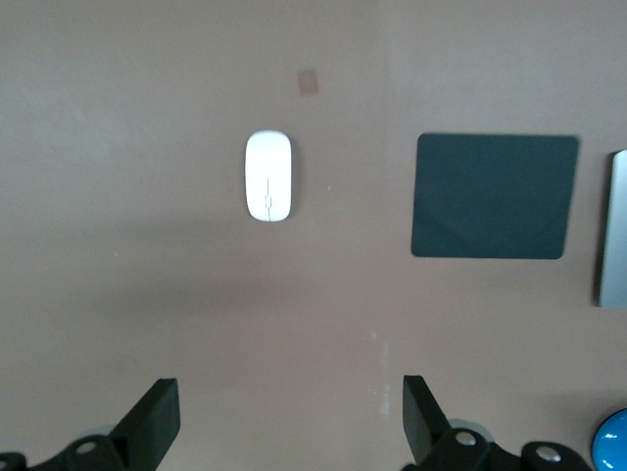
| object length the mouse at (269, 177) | 11 centimetres. |
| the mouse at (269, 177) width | 6 centimetres. |
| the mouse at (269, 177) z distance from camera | 48 centimetres. |
